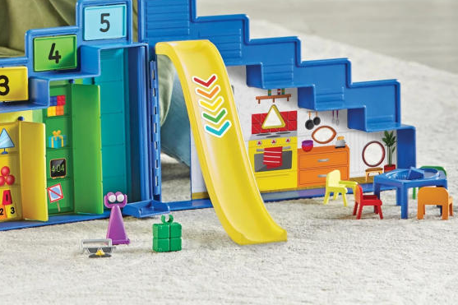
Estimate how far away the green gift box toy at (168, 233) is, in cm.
265.0
